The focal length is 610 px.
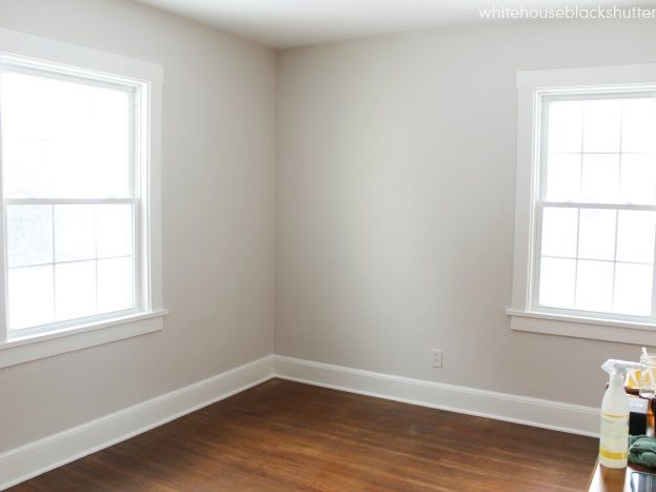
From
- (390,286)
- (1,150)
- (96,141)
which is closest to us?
(1,150)

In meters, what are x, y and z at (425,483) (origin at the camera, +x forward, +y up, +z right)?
(3.17, -1.24, 0.51)

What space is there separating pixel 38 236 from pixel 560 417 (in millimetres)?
3302

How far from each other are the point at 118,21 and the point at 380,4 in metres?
1.54

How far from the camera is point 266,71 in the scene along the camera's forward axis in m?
4.80

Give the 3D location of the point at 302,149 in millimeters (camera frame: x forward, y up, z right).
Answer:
(4811, 765, -199)

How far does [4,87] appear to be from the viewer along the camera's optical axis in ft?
10.1

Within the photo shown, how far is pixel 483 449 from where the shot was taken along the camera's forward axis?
11.8 feet

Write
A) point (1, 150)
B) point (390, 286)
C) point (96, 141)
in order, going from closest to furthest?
point (1, 150) < point (96, 141) < point (390, 286)

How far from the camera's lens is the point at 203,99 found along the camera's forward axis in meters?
4.22

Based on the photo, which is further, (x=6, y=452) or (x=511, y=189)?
(x=511, y=189)

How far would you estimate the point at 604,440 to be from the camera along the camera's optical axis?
176cm

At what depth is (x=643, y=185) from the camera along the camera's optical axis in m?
3.68

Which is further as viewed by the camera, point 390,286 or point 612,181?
point 390,286

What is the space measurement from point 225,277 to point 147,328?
80 centimetres

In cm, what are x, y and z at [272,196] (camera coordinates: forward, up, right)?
(495, 40, -45)

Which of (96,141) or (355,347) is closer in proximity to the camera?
(96,141)

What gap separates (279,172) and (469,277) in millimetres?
1763

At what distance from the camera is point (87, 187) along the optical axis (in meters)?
3.56

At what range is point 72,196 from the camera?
3.46 meters

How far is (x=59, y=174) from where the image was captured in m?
3.39

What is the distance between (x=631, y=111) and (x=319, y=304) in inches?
101

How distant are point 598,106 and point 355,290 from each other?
2098mm
